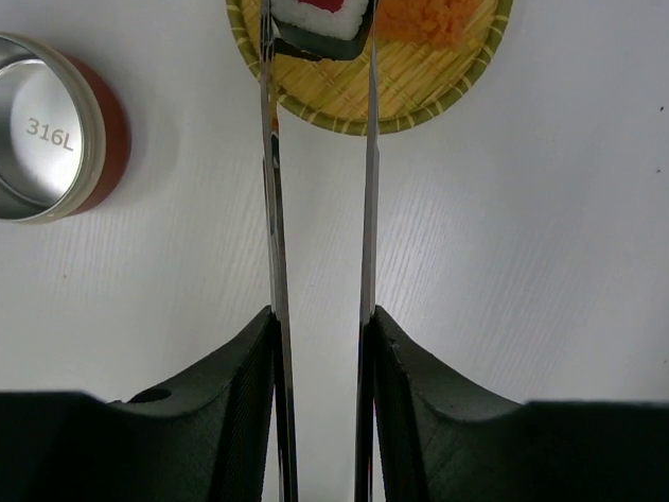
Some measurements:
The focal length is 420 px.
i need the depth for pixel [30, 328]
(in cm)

Roughly 33.1 cm

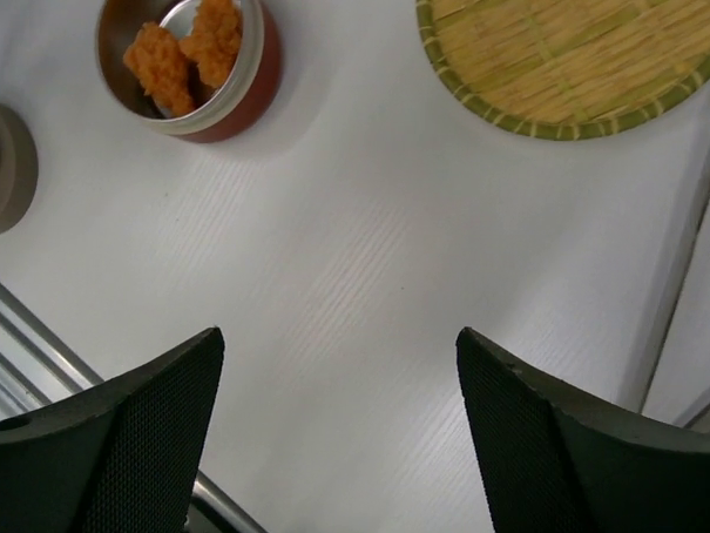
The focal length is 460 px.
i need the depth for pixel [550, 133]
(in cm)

Roughly 26.3 cm

